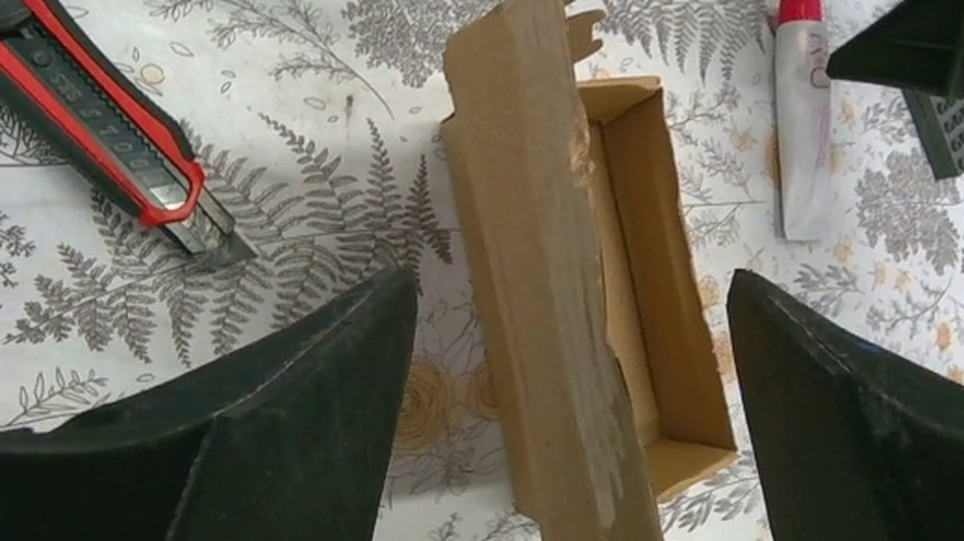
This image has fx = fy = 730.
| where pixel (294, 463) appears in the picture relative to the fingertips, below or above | below |
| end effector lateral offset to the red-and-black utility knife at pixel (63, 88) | 0.17 m left |
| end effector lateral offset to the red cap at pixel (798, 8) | 0.14 m right |
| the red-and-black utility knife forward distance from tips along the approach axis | 0.10 m |
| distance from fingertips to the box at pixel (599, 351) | 0.02 m |
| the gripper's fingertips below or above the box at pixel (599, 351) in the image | above |
